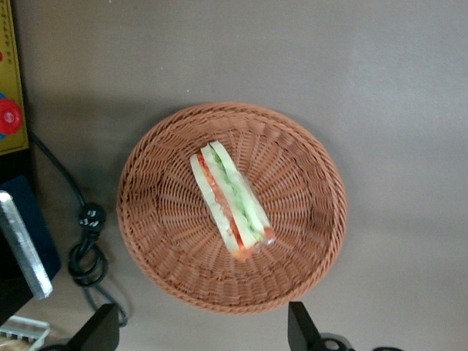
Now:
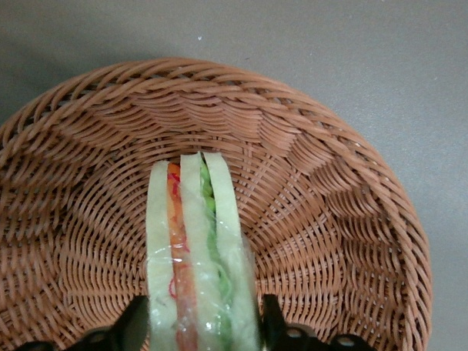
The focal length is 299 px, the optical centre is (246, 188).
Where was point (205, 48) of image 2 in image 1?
[192, 94]
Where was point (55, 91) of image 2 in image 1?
[141, 142]
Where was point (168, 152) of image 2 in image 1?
[194, 149]
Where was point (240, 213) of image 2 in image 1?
[238, 165]
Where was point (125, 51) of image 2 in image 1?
[157, 110]
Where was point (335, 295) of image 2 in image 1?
[301, 188]
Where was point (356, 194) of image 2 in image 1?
[283, 135]
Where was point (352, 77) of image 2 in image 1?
[266, 78]
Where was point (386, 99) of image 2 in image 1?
[287, 82]
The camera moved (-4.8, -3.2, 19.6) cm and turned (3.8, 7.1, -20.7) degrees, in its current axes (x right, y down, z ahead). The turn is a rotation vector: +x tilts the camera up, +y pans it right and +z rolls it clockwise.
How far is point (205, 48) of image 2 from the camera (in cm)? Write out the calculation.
Same point in image 1: (192, 94)
Lens distortion: small
With the camera's turn undone = (192, 94) rotated by (-3.8, -7.1, 20.7) degrees = (189, 94)
Shift in y = 94 - 48 = 46 px
Pixels from centre = 94 - 188 = -94 px
Depth = (focal length * move down - pixels from centre * move ahead) / shift = (299 * (-3.2) - (-94) * 19.6) / 46 = (-956.8 - (-1842.4)) / 46 = 885.6 / 46 = 19.3 cm
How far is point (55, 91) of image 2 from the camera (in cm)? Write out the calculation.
Same point in image 1: (141, 142)
Lens distortion: small
With the camera's turn undone = (141, 142) rotated by (-3.8, -7.1, 20.7) degrees = (121, 118)
Shift in x = 121 - 55 = 66 px
Pixels from centre = 121 - 246 = -125 px
Depth = (focal length * move right - pixels from centre * move ahead) / shift = (299 * (-4.8) - (-125) * 19.6) / 66 = (-1435.2 - (-2450)) / 66 = 1014.8 / 66 = 15.4 cm
